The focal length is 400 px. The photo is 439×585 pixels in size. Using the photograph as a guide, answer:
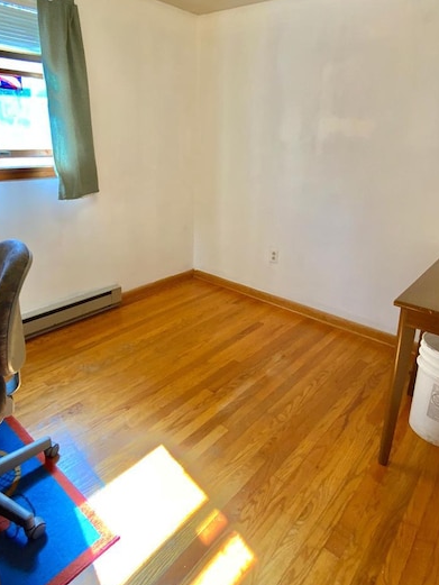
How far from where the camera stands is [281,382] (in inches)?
95.1

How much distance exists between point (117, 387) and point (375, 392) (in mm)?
1456

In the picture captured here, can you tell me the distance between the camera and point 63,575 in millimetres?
1399

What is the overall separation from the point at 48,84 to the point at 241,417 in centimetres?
225

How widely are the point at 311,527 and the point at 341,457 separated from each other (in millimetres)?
398

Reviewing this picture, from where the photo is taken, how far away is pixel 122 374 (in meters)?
2.41

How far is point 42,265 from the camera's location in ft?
8.86

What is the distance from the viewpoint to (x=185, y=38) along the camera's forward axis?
3083 mm

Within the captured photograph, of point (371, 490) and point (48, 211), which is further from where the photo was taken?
point (48, 211)

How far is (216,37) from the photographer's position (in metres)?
3.06

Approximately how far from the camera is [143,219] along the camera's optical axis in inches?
129

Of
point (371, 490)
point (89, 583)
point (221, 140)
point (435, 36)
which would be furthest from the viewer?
point (221, 140)

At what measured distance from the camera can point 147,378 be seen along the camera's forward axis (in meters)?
2.38

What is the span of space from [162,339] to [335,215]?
1.51 meters

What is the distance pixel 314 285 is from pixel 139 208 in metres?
1.53

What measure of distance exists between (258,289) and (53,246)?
1.70 m

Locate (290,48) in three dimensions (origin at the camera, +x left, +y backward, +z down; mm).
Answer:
(-500, -2706, -1749)

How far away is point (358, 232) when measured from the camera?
2.77 meters

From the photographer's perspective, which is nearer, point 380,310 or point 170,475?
point 170,475

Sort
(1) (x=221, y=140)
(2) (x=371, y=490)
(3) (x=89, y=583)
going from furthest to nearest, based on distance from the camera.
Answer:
(1) (x=221, y=140), (2) (x=371, y=490), (3) (x=89, y=583)

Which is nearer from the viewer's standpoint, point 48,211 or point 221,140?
point 48,211

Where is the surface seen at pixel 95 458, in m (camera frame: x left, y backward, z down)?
(0.56, -1.84, 0.73)

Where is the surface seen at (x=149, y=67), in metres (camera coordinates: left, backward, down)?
(0.54, -2.90, -1.75)
